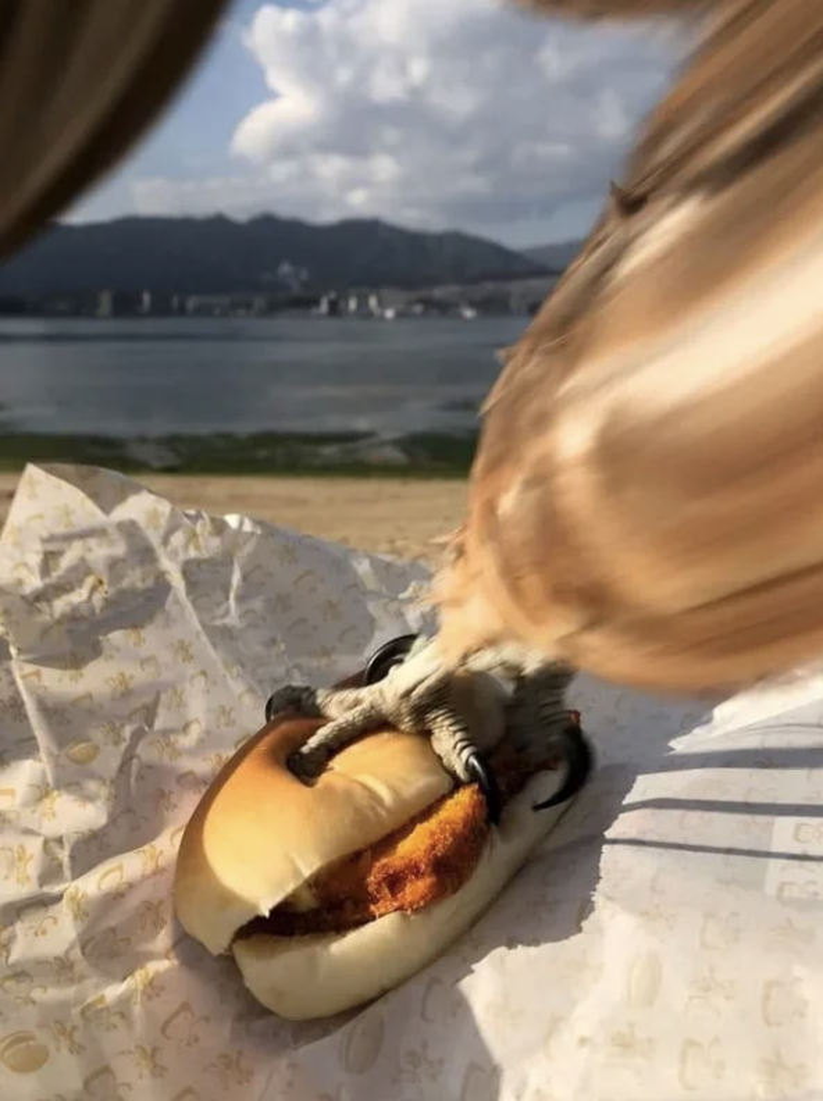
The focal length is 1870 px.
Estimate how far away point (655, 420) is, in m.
0.325
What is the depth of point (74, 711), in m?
0.594
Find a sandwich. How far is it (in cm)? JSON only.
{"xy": [352, 861], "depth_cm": 53.6}
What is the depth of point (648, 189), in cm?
34.5
